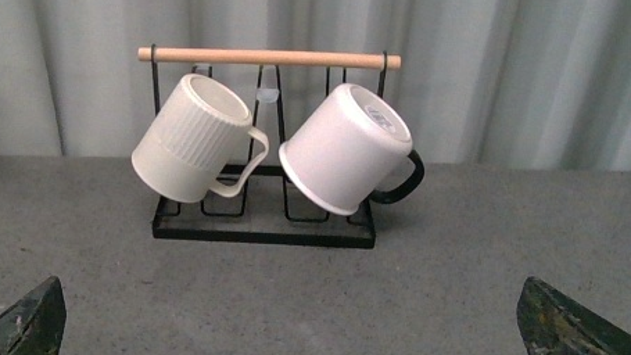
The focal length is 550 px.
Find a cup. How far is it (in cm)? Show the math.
Pixel: (196, 133)
Opposite edges: (169, 198), (238, 95)
Size in the image = √((238 - 169)² + (198 - 95)²) = 124 px
Actual size ≈ 11.5 cm
Distance from the camera = focal length × actual size / size in the image = 550 × 11.5 / 124 = 51.0 cm
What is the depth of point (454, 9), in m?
0.619
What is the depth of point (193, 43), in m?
0.649
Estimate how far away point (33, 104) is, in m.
0.679
